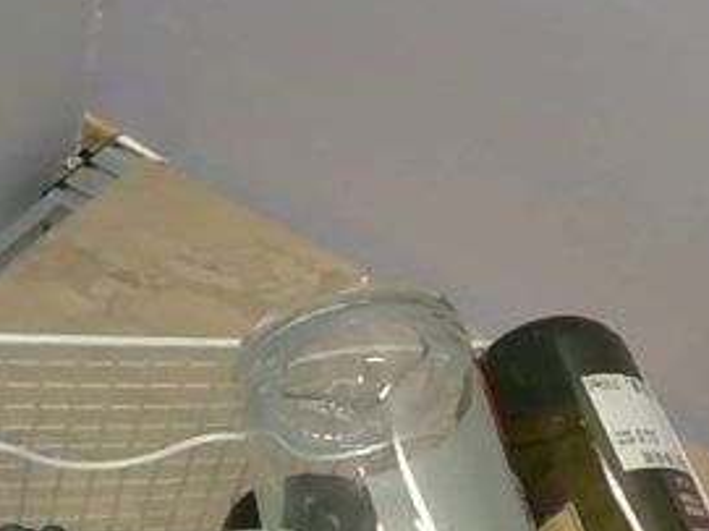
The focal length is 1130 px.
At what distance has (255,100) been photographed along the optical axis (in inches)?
28.15

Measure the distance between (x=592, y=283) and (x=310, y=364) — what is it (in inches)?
12.54

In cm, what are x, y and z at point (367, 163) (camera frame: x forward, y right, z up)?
(70.3, 1.0, 6.1)

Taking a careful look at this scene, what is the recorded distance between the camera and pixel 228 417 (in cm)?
60.7

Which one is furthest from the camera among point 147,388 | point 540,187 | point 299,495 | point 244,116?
point 244,116

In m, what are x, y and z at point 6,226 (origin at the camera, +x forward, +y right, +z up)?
(0.738, -0.218, 0.023)

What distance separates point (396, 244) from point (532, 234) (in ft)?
0.302

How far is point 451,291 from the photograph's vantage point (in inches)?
28.51

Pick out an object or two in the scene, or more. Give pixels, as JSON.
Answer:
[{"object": "top clear bottle", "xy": [401, 508]}]

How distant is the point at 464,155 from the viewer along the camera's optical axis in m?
0.672

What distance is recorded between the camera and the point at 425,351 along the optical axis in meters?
0.403

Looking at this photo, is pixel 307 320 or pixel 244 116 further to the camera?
pixel 244 116

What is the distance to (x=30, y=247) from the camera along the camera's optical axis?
67.2 cm

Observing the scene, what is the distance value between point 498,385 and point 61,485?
0.748 feet

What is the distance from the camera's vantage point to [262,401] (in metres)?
0.412

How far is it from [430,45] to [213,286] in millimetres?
190

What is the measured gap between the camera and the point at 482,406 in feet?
1.325

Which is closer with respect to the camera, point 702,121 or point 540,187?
point 702,121
